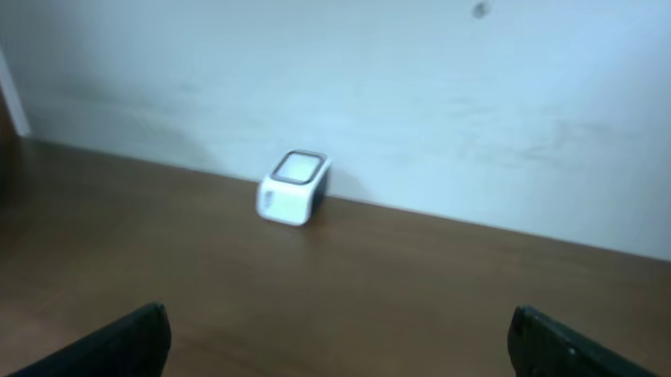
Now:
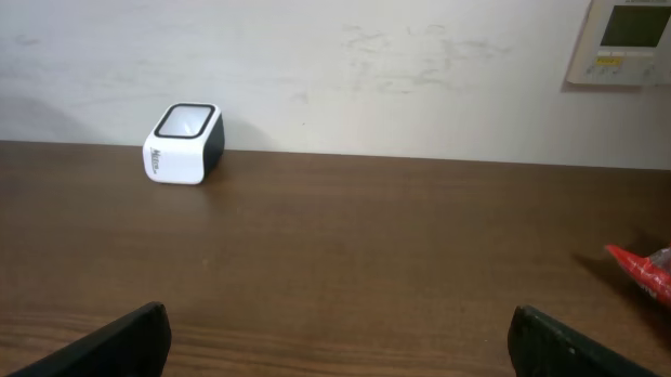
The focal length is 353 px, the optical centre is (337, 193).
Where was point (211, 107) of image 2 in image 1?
[321, 158]
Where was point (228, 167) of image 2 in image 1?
[329, 213]
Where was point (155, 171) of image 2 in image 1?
[265, 209]
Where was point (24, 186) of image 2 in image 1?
[163, 205]
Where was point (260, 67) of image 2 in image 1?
[371, 127]
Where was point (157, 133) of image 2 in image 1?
[273, 176]
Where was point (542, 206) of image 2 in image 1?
[667, 316]
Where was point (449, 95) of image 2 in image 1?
[560, 175]
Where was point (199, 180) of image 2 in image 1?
[301, 223]
